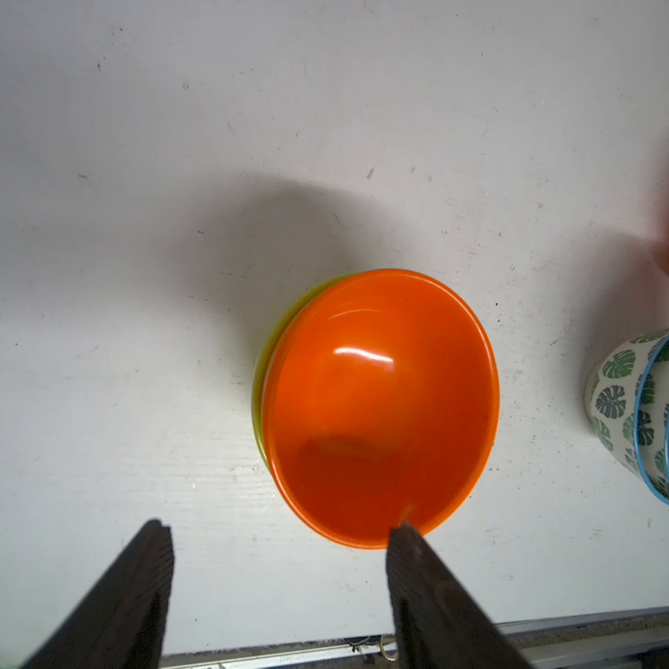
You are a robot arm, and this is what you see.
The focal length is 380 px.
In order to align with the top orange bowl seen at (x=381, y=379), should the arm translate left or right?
Right.
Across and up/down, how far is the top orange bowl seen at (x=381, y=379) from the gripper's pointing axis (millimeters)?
53 mm right / 29 mm down.
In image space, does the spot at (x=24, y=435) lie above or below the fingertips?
Above.
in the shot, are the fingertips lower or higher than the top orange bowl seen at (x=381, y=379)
Lower.
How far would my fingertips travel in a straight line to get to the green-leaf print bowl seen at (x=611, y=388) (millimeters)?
~275 mm.
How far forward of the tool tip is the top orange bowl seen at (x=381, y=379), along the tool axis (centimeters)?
~11.0 cm.
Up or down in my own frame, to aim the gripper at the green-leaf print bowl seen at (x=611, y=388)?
Down.
